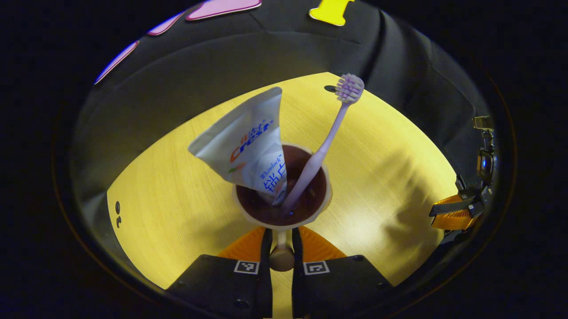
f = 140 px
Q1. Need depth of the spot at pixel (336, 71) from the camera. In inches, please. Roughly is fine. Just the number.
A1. 17

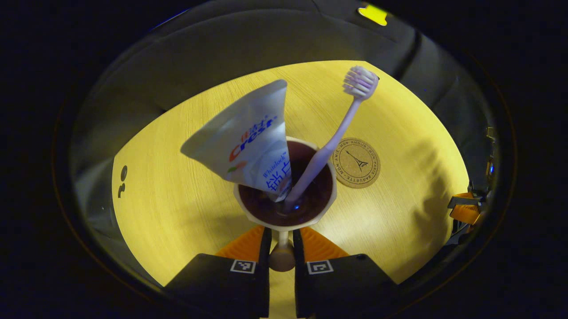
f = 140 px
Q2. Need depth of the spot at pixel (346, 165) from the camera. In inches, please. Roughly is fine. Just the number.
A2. 8

